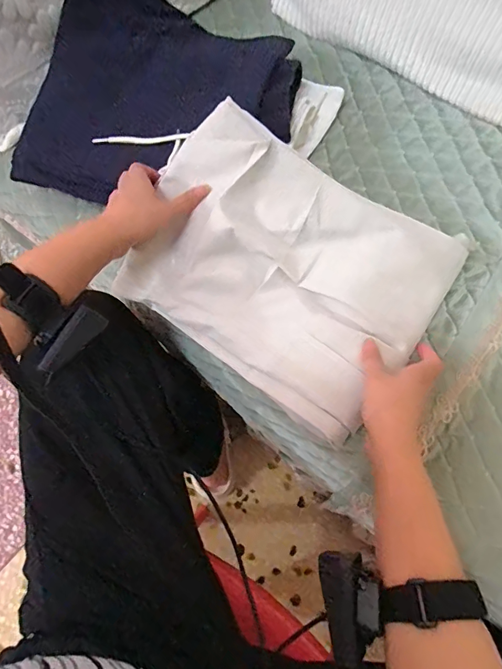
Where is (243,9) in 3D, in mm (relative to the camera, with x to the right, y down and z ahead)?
(-13, -574, 737)

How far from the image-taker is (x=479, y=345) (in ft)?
1.61

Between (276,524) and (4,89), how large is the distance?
88.9 cm

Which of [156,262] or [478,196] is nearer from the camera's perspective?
[156,262]

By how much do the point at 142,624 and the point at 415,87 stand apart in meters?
0.81

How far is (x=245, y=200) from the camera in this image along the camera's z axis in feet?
1.54

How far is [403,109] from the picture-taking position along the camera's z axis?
63.3cm

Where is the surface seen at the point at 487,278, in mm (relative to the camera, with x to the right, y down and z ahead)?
(293, -69, 517)

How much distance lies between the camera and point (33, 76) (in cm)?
65.5

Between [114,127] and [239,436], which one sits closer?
[114,127]

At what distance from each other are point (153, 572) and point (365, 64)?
0.79 metres

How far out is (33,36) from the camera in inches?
24.57

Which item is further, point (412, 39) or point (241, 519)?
point (241, 519)

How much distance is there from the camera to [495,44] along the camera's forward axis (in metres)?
0.57

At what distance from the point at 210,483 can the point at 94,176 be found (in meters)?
0.57

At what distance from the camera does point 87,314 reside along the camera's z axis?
38.9 centimetres

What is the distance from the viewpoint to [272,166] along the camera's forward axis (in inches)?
18.39

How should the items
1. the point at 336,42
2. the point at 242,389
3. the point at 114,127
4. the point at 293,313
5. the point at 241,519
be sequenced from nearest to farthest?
the point at 293,313 < the point at 242,389 < the point at 114,127 < the point at 336,42 < the point at 241,519

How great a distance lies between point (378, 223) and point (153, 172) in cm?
27.4

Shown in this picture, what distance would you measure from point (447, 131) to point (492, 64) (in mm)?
96

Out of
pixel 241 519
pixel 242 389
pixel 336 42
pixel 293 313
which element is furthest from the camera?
pixel 241 519

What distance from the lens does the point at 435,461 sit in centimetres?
45.8

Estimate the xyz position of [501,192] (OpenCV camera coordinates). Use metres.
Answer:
(0.338, -0.191, 0.563)
